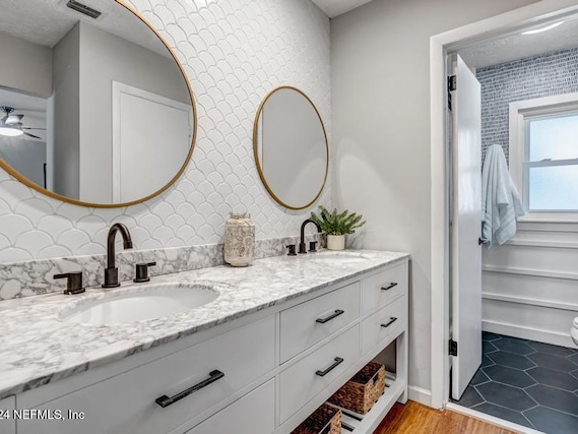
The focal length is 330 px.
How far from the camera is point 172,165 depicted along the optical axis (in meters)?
1.41

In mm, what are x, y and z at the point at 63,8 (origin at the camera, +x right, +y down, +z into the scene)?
(-754, -697, 1133)

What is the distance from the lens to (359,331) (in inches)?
57.6

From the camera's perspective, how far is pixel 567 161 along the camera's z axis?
3011 mm

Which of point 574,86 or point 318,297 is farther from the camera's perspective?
point 574,86

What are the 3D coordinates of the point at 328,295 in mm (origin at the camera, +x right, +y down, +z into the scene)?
(151, 296, 1261)

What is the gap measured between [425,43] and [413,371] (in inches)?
79.3

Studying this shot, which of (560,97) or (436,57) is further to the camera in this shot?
(560,97)

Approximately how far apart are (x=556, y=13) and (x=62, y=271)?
7.99 ft

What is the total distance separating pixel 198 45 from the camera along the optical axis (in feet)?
4.97

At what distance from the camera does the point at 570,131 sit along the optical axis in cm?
298

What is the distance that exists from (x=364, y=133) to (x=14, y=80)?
6.03ft

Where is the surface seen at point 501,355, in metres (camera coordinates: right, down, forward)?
(1.71, 1.11, 2.65)

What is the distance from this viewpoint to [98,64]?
120cm

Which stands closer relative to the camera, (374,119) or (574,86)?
(374,119)

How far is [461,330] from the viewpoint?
2054 mm

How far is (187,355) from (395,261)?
4.46 ft

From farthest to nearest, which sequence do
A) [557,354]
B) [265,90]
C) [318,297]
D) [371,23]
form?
[557,354]
[371,23]
[265,90]
[318,297]

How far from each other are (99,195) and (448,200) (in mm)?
1830

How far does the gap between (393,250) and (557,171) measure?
6.98ft

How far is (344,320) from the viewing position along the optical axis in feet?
4.47

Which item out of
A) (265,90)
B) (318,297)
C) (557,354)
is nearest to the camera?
(318,297)

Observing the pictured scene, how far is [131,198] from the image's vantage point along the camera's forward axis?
1.29 m
